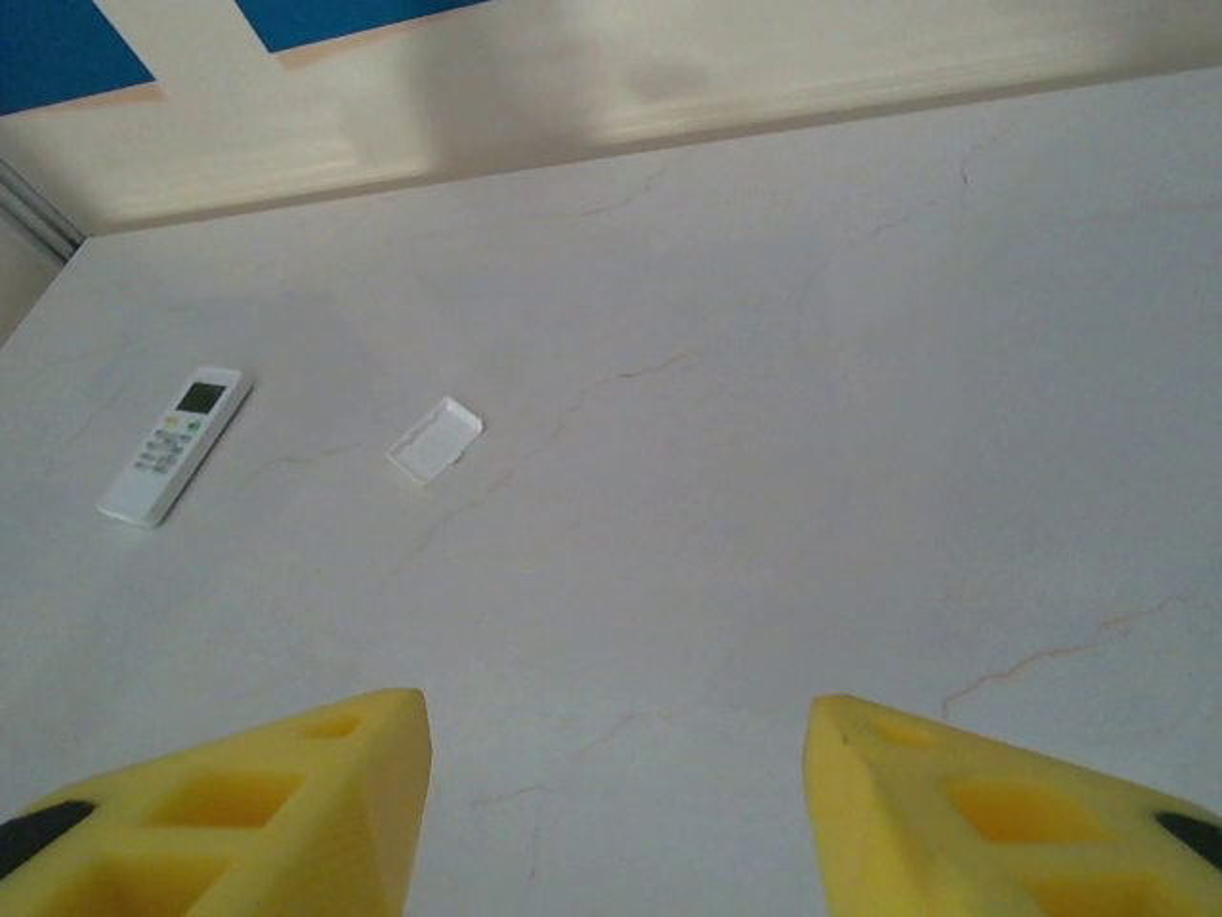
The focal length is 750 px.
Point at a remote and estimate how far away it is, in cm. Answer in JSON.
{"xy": [176, 449], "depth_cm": 53.4}
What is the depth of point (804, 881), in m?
0.29
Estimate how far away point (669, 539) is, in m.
0.40
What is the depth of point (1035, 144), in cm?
47.7
